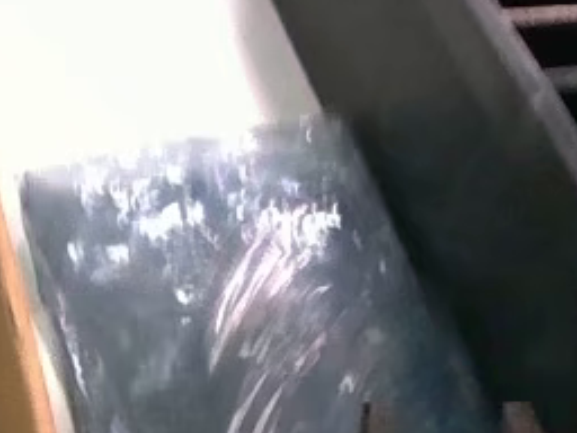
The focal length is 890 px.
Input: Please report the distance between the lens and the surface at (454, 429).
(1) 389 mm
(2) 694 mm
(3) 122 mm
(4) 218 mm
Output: 1
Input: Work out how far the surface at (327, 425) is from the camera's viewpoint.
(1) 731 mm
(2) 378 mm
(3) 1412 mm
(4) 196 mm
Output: 2
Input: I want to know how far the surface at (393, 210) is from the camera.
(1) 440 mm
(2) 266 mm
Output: 1
